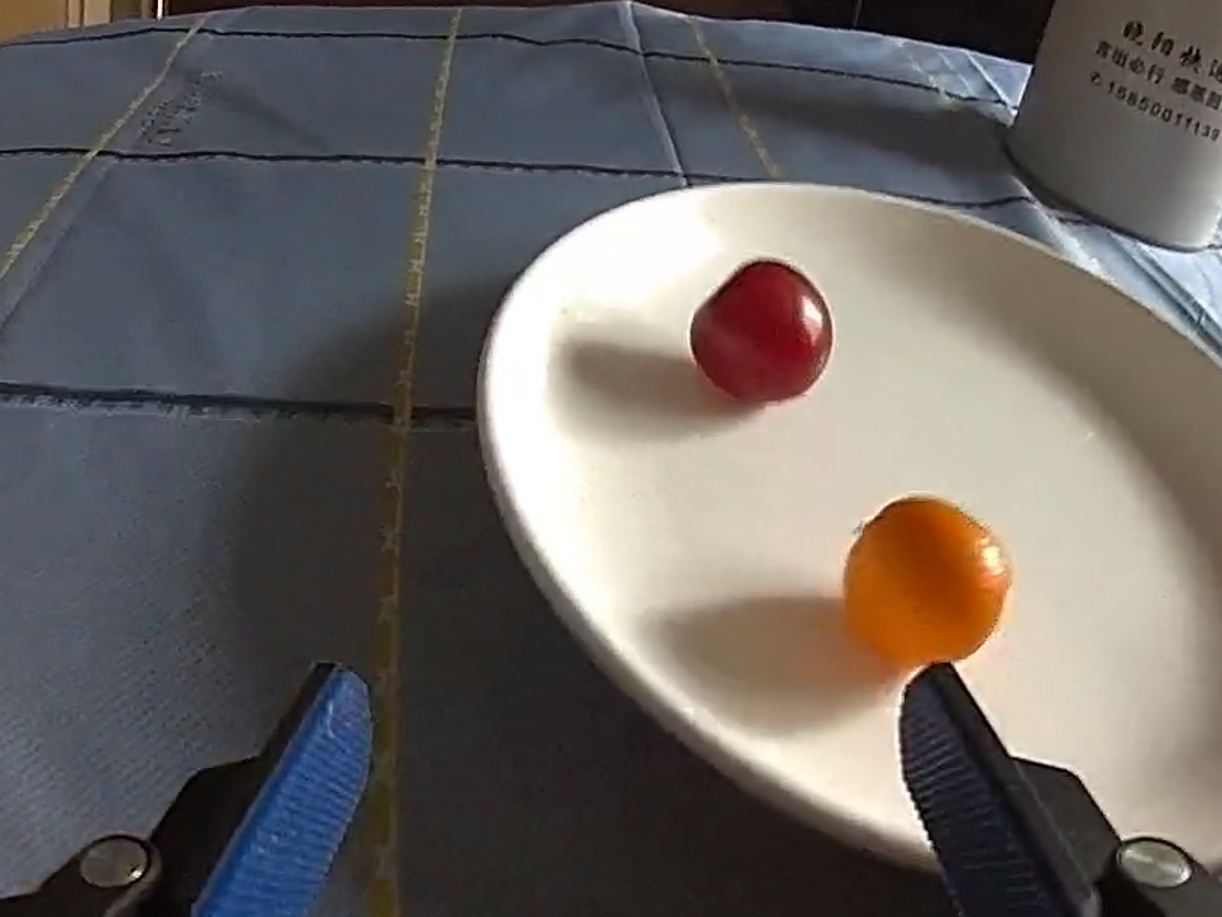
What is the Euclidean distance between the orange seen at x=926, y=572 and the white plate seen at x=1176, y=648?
10.1 cm
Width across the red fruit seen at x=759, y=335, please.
4.0 cm
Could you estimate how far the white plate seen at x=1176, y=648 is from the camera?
22.0 cm
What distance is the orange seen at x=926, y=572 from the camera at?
18.3 cm
